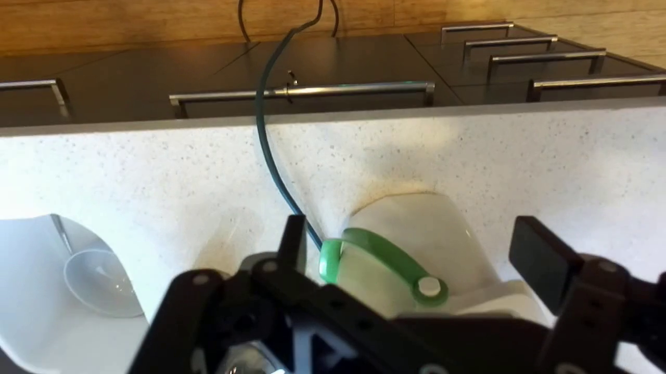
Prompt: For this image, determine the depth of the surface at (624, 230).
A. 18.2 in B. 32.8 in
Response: A

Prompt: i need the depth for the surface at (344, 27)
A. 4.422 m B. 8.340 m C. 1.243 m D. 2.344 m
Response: C

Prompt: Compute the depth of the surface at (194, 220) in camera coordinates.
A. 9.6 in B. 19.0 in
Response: B

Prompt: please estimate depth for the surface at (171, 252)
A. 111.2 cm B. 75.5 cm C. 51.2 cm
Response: C

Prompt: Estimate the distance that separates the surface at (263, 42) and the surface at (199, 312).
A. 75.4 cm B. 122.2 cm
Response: B

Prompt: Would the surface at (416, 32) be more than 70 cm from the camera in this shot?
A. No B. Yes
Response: B

